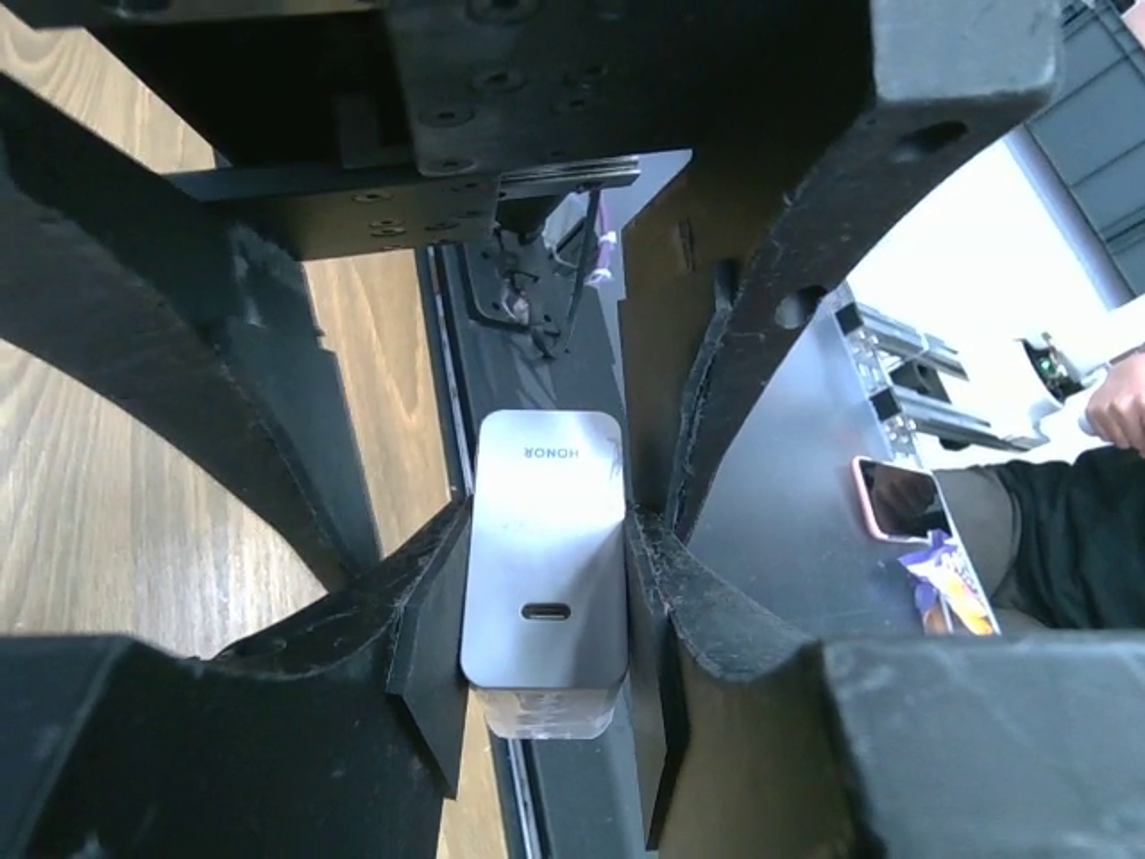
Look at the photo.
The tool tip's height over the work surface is one hundred eighty-three millimetres.
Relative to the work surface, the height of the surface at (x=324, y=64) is two hundred thirty-five millimetres.
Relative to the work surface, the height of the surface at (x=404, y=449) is zero millimetres.
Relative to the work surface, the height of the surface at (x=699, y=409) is two hundred thirty-one millimetres.
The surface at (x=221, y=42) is two hundred thirty-three millimetres above the work surface.
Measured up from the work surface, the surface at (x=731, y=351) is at two hundred forty-three millimetres.
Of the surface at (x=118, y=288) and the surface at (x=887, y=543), the surface at (x=118, y=288) is higher.
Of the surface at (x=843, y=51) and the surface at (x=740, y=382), the surface at (x=740, y=382) is lower.
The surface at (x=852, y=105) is two hundred seventy-nine millimetres above the work surface.
